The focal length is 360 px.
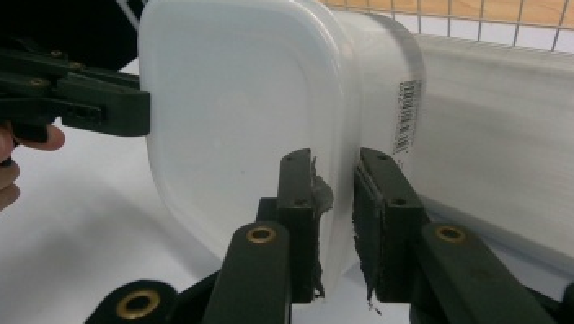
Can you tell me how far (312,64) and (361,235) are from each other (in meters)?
0.050

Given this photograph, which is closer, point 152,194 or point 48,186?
point 152,194

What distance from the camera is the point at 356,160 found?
0.347 feet

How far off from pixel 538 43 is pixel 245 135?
28.1 centimetres

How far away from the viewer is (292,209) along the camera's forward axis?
75 mm

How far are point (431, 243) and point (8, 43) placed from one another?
24.5 centimetres

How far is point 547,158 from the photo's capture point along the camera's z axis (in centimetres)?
19.7

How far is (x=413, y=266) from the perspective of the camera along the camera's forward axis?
0.075 m

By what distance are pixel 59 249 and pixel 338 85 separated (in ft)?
0.967

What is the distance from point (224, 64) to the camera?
0.149 metres

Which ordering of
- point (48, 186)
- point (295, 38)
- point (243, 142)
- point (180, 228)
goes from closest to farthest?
point (295, 38)
point (243, 142)
point (180, 228)
point (48, 186)

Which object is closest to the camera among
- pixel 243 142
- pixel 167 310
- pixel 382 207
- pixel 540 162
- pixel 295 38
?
pixel 167 310

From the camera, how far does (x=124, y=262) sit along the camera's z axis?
265 millimetres

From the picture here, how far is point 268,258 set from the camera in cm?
6.3

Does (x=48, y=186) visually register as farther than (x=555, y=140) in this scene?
Yes

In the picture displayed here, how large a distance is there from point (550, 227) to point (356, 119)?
14.6 cm

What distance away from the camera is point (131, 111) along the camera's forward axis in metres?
0.177

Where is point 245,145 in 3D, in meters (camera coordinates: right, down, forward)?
(-0.018, -0.007, 0.159)

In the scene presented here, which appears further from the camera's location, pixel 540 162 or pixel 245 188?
pixel 540 162

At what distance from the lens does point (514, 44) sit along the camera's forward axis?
0.878 ft

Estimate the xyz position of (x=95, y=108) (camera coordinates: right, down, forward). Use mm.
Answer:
(-91, -26, 172)

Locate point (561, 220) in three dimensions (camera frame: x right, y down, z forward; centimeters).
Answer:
(14.2, 3.0, 17.5)

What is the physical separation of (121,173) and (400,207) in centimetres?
31.5
